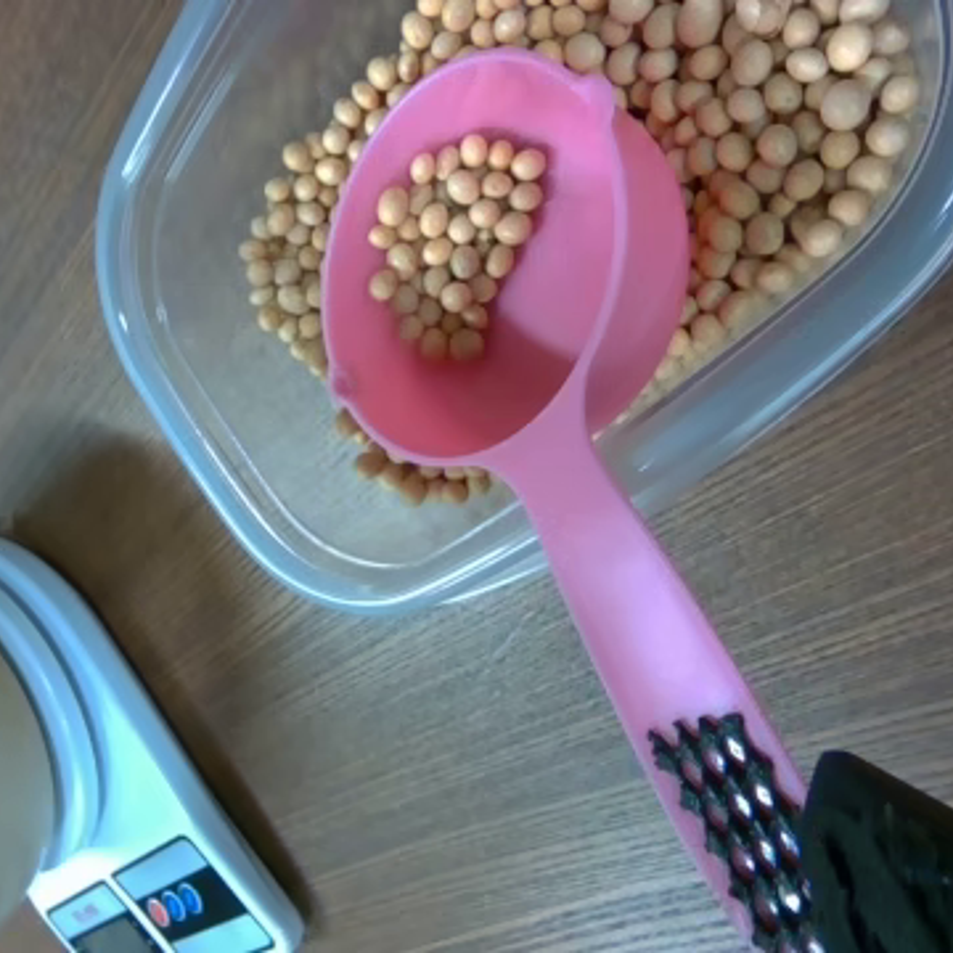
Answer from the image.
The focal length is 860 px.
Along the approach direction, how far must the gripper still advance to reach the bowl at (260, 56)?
11.4 centimetres
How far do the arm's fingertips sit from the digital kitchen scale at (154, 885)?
29.7 centimetres
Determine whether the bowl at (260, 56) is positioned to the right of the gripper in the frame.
no
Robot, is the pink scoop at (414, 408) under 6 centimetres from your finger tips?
no
